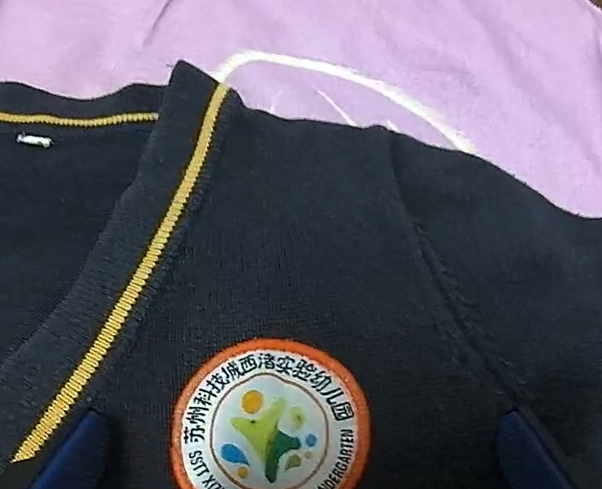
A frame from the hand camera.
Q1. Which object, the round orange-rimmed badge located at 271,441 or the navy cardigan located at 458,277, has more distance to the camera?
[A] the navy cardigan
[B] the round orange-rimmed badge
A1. A

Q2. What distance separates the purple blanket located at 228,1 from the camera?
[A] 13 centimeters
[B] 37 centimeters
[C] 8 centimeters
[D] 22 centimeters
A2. D

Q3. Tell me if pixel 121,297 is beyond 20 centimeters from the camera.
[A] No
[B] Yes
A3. A

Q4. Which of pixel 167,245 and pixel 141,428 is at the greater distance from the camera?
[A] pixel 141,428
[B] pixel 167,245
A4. B

